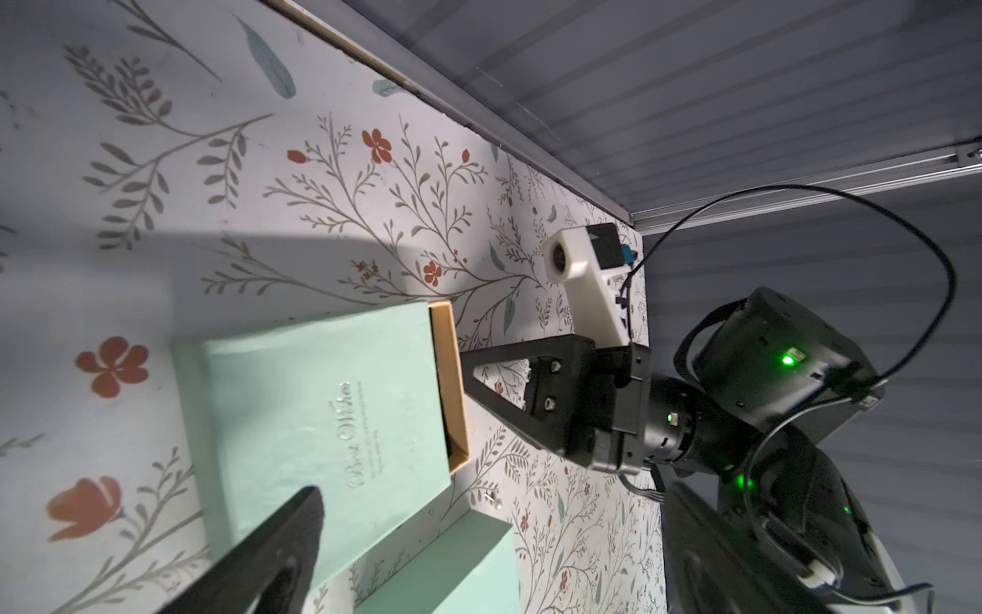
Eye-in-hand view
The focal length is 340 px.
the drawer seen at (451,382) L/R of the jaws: Left.
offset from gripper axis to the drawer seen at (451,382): 21 mm to the left; 31 mm down.
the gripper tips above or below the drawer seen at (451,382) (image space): Below.
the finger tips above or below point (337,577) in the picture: Above.
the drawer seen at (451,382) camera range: 187 mm.
